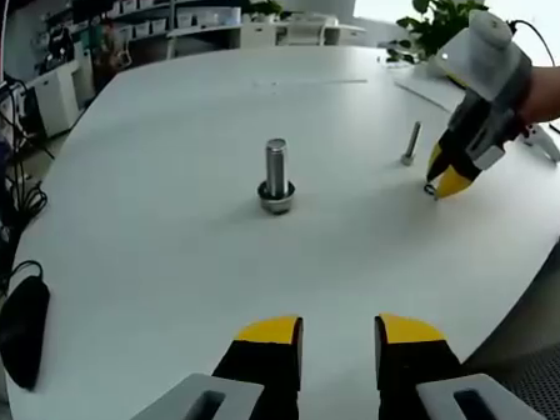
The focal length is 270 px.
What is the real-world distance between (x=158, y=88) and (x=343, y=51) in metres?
0.77

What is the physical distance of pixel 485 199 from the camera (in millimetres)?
267

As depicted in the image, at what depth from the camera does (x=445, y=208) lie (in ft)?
0.84

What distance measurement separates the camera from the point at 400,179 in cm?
29.6

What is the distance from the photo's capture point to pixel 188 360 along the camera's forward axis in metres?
0.16

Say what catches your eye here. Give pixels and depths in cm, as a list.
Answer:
- green plant (436, 21): 65.9 cm
- large white round table (169, 259): 21.9 cm

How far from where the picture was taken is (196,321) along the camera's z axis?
0.18 metres

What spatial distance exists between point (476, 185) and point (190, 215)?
14.18 inches

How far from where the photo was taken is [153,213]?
26.1 centimetres

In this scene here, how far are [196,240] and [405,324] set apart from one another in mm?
192

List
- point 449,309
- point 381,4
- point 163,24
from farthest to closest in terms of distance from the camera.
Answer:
point 163,24 > point 381,4 > point 449,309

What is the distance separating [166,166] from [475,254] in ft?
1.22

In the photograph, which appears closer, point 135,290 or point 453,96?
point 135,290

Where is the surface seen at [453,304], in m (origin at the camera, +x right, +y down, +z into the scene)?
(0.137, 0.080, 0.173)

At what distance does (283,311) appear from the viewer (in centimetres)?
18.3

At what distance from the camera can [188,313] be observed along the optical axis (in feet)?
0.60

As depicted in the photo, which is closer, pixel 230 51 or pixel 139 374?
pixel 139 374

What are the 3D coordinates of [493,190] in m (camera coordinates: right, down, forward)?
(0.292, -0.025, 0.280)
